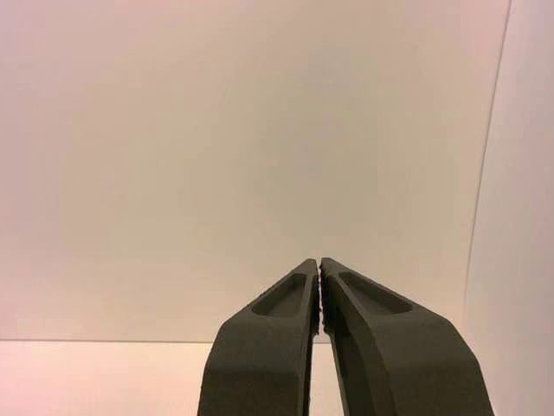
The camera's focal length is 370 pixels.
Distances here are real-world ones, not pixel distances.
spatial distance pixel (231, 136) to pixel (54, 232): 10.7 inches.
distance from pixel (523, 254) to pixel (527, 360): 4.7 inches.
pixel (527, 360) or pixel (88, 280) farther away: Pixel (88, 280).
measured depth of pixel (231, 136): 18.1 inches.
